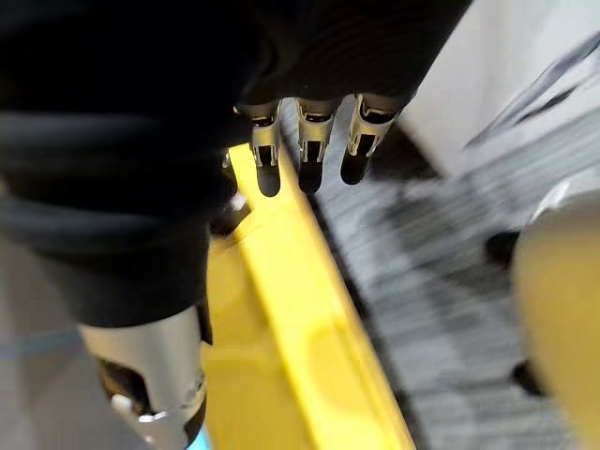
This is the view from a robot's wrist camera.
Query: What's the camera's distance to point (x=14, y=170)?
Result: Close to 43 millimetres.
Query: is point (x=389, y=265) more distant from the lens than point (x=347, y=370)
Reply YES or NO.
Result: YES
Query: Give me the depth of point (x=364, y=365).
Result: 461 millimetres from the camera.
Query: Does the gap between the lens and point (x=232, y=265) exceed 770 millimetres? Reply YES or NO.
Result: NO
